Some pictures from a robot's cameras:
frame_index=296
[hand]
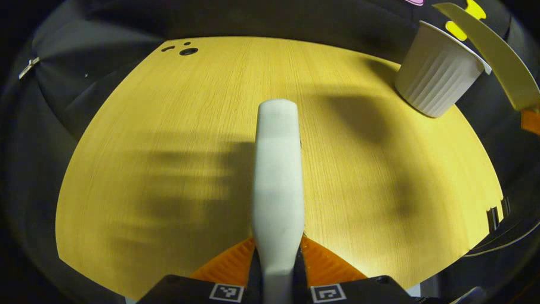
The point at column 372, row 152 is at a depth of 28.1 centimeters.
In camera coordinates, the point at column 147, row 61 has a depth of 40.0 centimeters.
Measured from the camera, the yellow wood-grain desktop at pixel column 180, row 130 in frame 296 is 27.3 centimeters away.
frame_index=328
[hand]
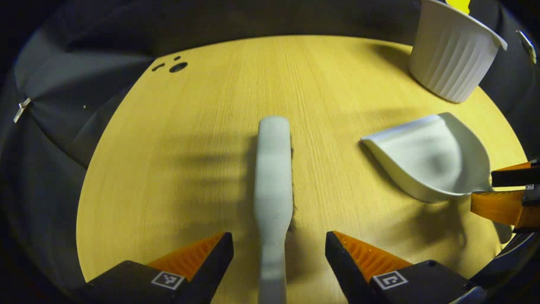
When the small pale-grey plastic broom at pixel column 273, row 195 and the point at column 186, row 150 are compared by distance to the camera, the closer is the small pale-grey plastic broom at pixel column 273, row 195.
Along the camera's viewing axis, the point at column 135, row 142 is 28.2 centimeters out.
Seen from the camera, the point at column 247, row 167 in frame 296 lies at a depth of 24.7 centimeters.
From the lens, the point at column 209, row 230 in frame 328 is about 19.3 centimeters away.
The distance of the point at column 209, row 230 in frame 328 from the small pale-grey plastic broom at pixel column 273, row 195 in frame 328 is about 10.0 centimeters.
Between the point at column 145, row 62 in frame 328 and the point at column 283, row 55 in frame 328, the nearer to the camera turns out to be the point at column 283, row 55 in frame 328.
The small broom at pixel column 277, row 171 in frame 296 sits 12.3 centimeters from the camera.
